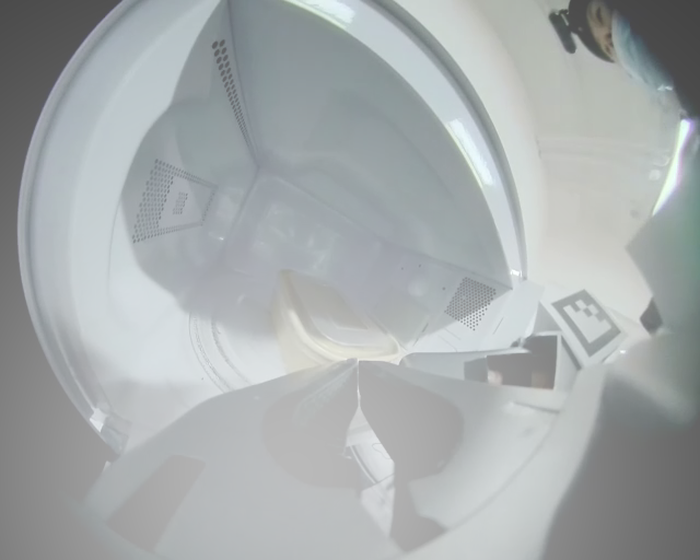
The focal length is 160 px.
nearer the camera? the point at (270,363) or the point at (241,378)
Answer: The closer one is the point at (241,378).
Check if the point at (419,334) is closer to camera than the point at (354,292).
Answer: Yes
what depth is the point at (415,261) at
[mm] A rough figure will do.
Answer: I'd say 276 mm.
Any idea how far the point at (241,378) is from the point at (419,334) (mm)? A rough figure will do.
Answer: Best guess: 218 mm.
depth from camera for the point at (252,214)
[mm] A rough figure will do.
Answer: The point at (252,214) sits about 243 mm away.
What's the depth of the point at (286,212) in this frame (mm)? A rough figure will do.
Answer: Roughly 270 mm from the viewpoint.
